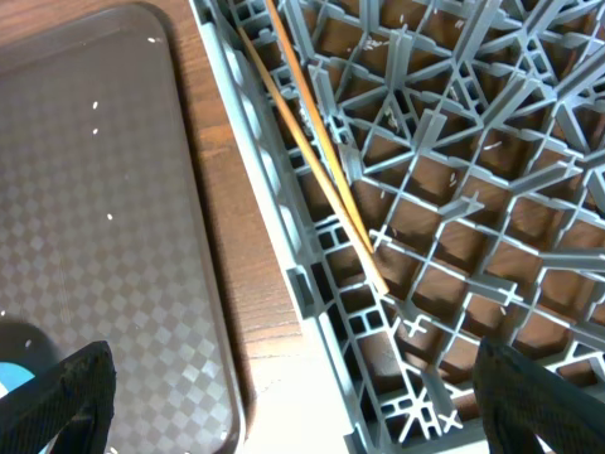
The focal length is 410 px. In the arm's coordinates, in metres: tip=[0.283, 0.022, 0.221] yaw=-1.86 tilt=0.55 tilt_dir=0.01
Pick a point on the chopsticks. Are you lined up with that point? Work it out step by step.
Chopsticks: pixel (330, 150)
Going straight down, the gripper lands at: (350, 299)
Gap right in the image ≈ -0.012 m
Gap up in the image ≈ 0.112 m
Image right, in the arm's axes = (cos(yaw), sin(yaw)) = (cos(-1.86), sin(-1.86)) = (-0.285, -0.958)
Image up, in the arm's axes = (-sin(yaw), cos(yaw)) = (0.958, -0.285)
Move = gap right × image right + gap up × image up = -0.012 × (-0.285, -0.958) + 0.112 × (0.958, -0.285) = (0.111, -0.020) m
New position = tip + move = (0.283, 0.022) + (0.111, -0.020) = (0.394, 0.002) m
Length of the move = √(0.111² + (-0.020)²) = 0.113 m
Lined up (within 0.02 m)? 0.113 ≥ 0.02, so no
